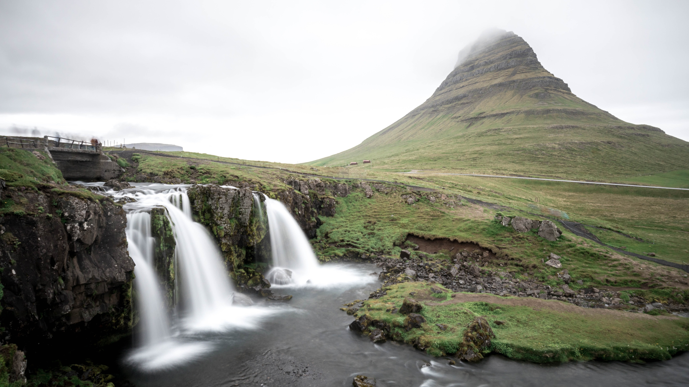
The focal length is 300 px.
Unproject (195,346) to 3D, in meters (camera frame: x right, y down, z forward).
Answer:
(-7.91, 8.10, 15.79)

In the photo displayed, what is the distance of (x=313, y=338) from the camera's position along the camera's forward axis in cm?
1662

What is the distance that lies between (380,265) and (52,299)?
74.9 ft

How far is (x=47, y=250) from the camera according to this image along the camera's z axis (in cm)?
1152

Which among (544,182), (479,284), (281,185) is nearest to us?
(479,284)

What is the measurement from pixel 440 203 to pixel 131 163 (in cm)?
4159

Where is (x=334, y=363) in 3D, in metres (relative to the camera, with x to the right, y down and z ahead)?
(-0.49, 8.17, 14.27)

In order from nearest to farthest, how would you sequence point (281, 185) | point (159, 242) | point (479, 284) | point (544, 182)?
point (159, 242), point (479, 284), point (281, 185), point (544, 182)

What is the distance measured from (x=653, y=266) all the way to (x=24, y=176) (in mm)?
40898

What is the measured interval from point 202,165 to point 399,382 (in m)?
36.3

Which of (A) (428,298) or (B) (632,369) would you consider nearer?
(B) (632,369)

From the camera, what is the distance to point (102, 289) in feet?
44.8

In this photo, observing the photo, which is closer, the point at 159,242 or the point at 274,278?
the point at 159,242

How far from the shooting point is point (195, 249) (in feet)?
69.1

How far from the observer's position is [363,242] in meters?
34.1

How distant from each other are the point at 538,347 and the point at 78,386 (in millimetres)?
19362

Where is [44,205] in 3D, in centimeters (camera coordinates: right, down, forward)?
(-1226, 48, 1219)

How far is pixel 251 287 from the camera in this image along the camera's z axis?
2306cm

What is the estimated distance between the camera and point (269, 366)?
45.9 ft

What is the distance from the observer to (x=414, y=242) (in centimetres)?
3394

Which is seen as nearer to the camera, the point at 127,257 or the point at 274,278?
the point at 127,257

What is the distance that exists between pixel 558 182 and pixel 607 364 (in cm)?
7282

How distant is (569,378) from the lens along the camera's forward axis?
41.4ft
